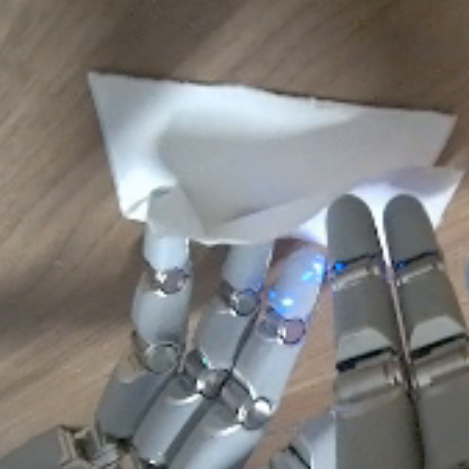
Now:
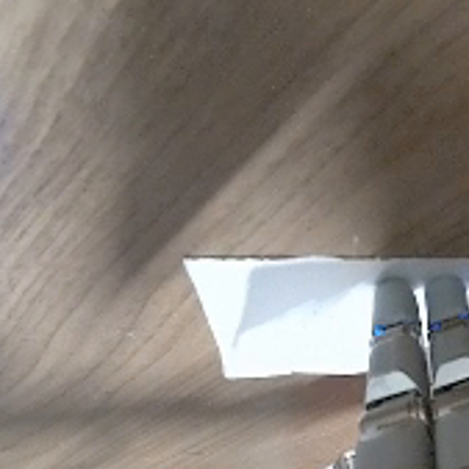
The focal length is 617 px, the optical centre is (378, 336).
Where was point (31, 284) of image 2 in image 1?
out of view
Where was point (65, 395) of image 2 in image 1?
out of view
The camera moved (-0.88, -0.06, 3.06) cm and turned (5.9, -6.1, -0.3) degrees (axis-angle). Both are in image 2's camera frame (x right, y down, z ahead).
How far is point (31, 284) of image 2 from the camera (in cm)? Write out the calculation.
Match in image 1: out of view, so can't triangulate
Depth by eye ~ 15.7 cm
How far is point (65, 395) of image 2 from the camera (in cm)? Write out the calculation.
Match in image 1: out of view, so can't triangulate
Depth by eye ~ 21.1 cm
